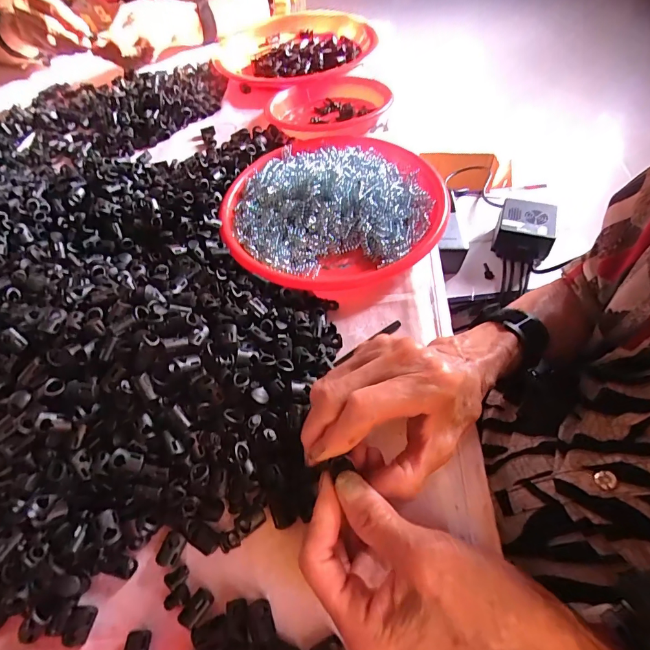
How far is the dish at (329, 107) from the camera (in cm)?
52.5
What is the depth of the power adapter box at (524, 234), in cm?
56.3
